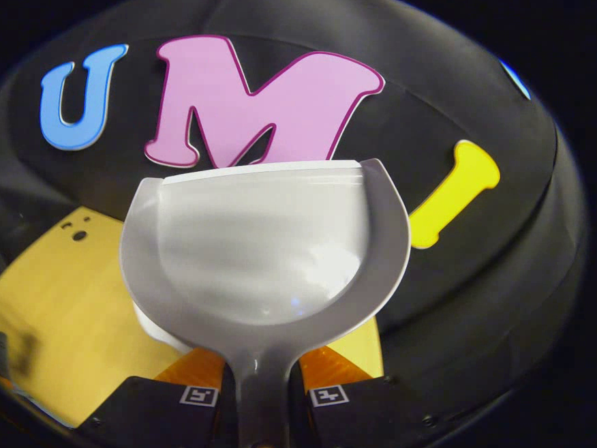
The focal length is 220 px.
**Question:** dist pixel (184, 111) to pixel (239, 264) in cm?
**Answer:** ~24.8 centimeters

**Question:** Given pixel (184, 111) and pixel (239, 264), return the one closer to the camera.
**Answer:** pixel (239, 264)

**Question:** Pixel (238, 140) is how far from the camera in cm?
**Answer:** ~26.3 centimeters

